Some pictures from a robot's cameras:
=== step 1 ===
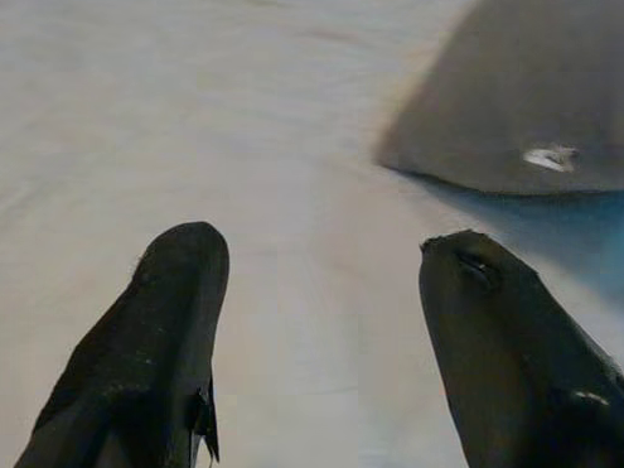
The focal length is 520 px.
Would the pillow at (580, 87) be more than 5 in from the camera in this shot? Yes.
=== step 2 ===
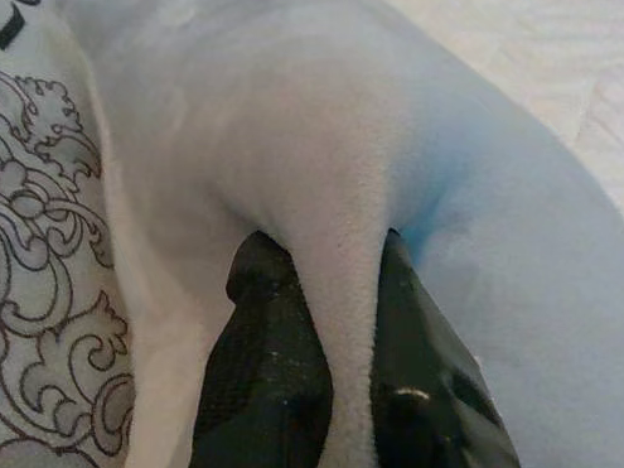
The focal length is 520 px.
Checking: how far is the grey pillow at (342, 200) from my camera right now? The grey pillow at (342, 200) sits about 2.8 in away.
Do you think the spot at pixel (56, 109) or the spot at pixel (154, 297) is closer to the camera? The spot at pixel (154, 297) is the nearer one.
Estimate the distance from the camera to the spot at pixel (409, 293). 2.6 in from the camera.
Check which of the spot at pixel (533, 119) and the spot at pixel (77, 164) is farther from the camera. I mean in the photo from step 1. The more distant is the spot at pixel (77, 164).
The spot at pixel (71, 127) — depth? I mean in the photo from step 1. Close to 19.0 in.
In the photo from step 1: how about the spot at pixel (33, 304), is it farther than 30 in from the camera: No.
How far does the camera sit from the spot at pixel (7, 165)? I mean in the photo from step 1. Depth: 17.7 in.
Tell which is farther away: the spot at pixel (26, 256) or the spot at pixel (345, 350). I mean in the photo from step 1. That's the spot at pixel (26, 256).
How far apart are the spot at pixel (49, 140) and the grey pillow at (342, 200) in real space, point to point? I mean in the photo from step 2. It's about 6.5 in.
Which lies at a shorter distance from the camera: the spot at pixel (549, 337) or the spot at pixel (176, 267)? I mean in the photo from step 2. The spot at pixel (549, 337) is closer.
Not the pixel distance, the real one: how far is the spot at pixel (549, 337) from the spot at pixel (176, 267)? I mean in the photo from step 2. Straight line: 3.7 in.
